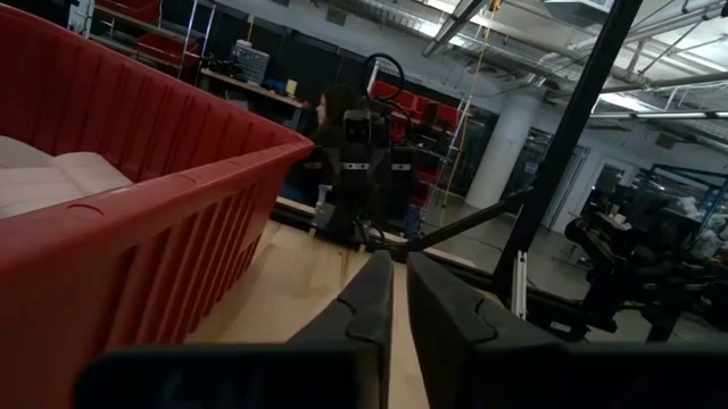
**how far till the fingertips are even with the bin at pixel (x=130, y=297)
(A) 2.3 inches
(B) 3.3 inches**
A

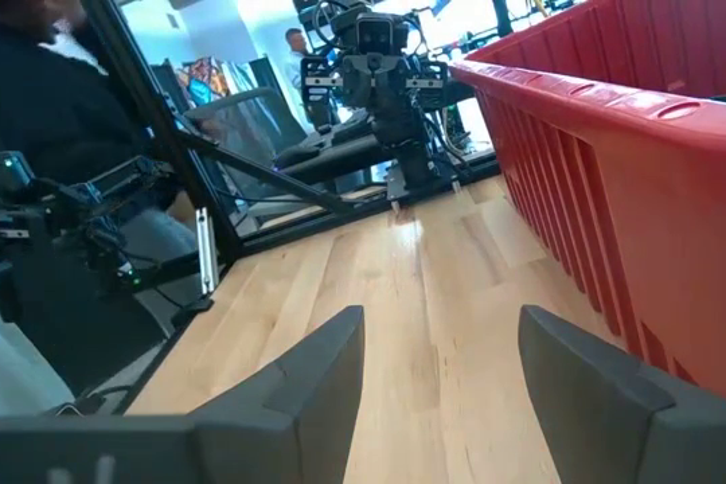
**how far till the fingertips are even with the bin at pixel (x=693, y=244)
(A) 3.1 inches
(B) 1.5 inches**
B

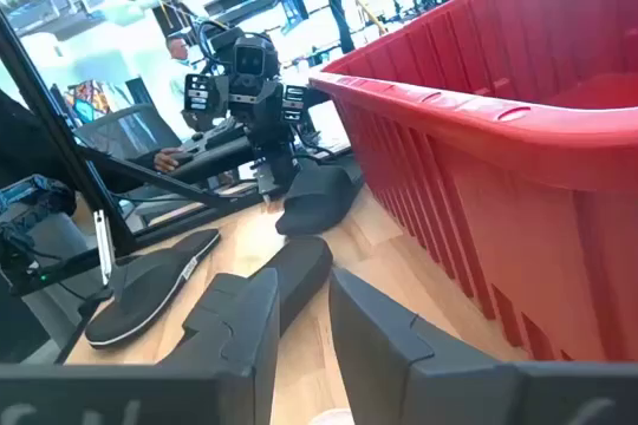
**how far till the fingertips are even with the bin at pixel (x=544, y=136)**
0.9 inches

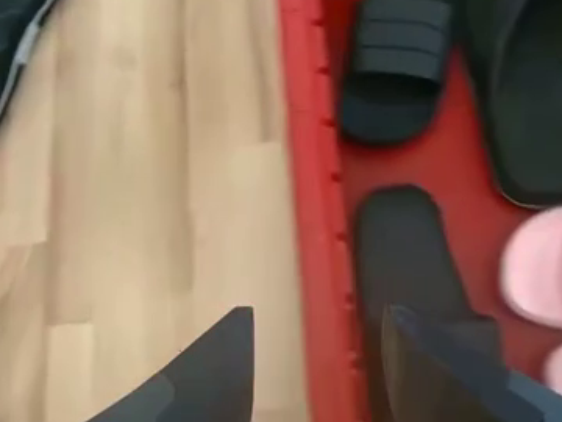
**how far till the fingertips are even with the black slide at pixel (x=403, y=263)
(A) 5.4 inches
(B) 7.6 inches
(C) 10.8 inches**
C

